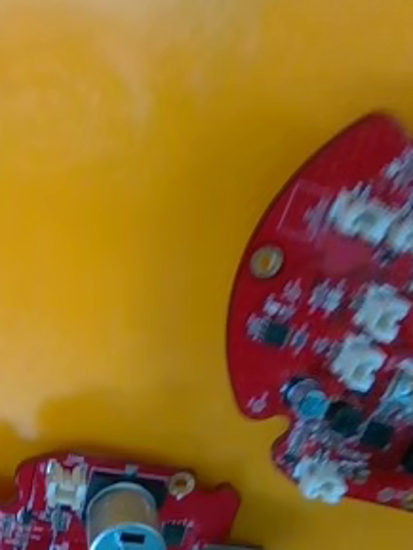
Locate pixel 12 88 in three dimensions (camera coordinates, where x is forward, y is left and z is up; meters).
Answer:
(0.147, 0.039, 0.037)

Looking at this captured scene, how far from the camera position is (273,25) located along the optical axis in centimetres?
14.5

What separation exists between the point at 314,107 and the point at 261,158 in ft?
0.047

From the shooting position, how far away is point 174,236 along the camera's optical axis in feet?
0.515

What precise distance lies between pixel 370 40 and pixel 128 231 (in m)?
0.060

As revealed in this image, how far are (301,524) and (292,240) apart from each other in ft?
0.249

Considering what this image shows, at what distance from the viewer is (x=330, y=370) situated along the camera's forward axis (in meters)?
0.154

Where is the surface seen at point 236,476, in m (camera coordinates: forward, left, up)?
(0.175, -0.007, -0.047)

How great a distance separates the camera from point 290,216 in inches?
5.54

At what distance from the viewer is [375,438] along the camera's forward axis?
0.162 m

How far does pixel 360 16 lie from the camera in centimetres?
14.5

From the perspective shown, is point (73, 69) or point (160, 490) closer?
point (73, 69)

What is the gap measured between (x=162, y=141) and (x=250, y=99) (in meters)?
0.019

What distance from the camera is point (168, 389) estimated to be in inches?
6.60

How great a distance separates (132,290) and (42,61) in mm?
50

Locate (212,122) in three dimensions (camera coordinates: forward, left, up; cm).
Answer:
(15.0, -0.1, 3.0)

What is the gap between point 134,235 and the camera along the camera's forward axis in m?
0.156

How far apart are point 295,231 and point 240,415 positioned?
50mm

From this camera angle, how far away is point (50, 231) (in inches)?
6.13
